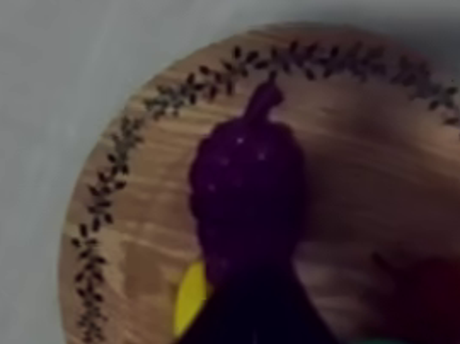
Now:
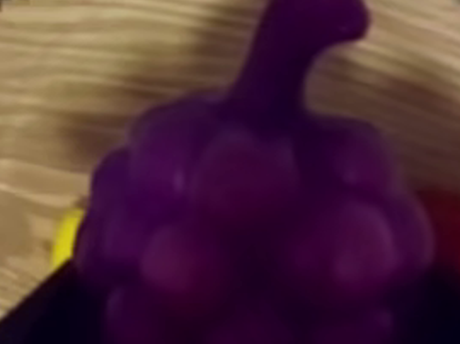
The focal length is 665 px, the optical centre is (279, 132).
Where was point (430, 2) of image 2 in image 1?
[439, 136]
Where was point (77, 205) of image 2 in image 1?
[199, 259]
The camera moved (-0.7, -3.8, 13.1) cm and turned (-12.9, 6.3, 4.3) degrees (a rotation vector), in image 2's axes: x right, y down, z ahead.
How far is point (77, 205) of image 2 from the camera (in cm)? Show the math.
Same point in image 1: (199, 259)
Lens distortion: too large to triangulate
Depth ~ 26.6 cm
